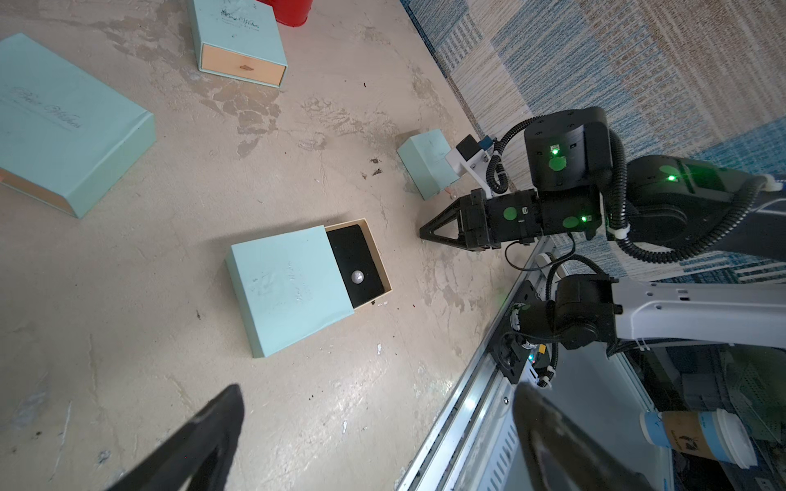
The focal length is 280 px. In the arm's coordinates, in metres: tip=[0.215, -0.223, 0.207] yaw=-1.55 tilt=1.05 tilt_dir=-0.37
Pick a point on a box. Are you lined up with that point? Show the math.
Box: at (238, 48)
Where the gripper would land if lowered straight down: (258, 387)
Offset right in the picture ≈ -0.087 m
Offset up in the picture ≈ 0.310 m
Picture right, in the arm's axes = (cos(yaw), sin(yaw)) = (cos(-1.55), sin(-1.55)) = (0.021, -1.000)
Picture up, in the arm's axes = (-sin(yaw), cos(yaw)) = (1.000, 0.021)
Move = offset right × picture right + offset up × picture up = -0.087 × (0.021, -1.000) + 0.310 × (1.000, 0.021) = (0.308, 0.094) m
New position = tip + move = (0.215, -0.223) + (0.308, 0.094) = (0.523, -0.129) m
Distance to move = √(0.308² + 0.094²) = 0.322 m
Lined up (within 0.02 m)? 0.322 ≥ 0.02, so no
